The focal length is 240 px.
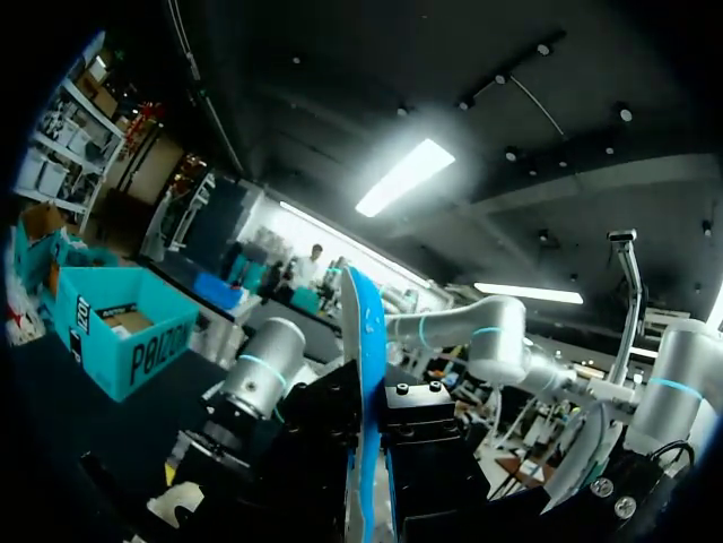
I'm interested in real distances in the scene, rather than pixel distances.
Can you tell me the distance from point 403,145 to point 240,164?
327.6cm

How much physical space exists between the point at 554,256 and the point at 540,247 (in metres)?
0.257

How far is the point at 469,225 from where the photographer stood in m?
2.808

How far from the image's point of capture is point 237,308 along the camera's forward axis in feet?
5.021

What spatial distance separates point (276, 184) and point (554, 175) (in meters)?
4.285

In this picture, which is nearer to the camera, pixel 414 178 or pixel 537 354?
pixel 537 354

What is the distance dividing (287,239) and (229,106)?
2537mm

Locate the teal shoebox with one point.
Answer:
[114,328]

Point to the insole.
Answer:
(367, 386)

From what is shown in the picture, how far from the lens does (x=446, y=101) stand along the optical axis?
1408 mm

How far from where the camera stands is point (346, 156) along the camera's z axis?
2.618 m

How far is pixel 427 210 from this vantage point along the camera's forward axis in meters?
2.987

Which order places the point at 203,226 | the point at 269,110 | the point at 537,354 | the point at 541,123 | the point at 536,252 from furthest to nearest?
1. the point at 536,252
2. the point at 269,110
3. the point at 203,226
4. the point at 541,123
5. the point at 537,354

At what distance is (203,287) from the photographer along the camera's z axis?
4.330ft

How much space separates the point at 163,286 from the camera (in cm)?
61.2

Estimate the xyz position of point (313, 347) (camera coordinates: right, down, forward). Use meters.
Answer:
(-0.403, 0.520, 1.697)

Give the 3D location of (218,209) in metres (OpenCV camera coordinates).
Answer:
(-1.369, -0.624, 1.824)

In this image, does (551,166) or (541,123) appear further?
(551,166)

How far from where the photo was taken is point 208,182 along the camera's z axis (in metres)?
3.146
